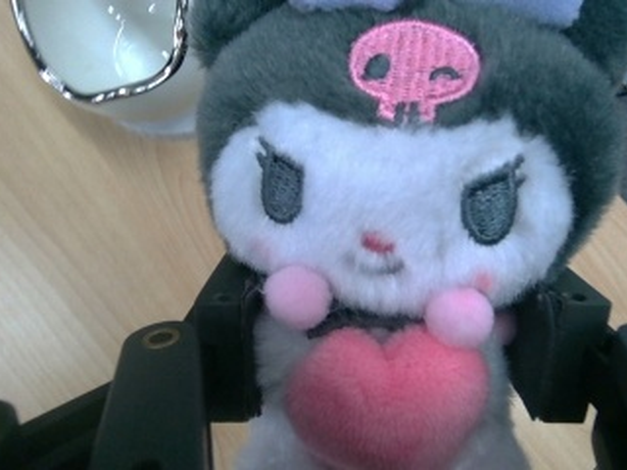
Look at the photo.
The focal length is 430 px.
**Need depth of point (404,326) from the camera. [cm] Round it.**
7 centimetres

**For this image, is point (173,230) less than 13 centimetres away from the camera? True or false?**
false

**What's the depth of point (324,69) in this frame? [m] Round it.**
0.06 metres

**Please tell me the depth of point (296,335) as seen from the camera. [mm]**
77 millimetres

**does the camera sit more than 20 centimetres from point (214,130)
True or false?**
false

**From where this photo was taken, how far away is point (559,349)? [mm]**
70 millimetres

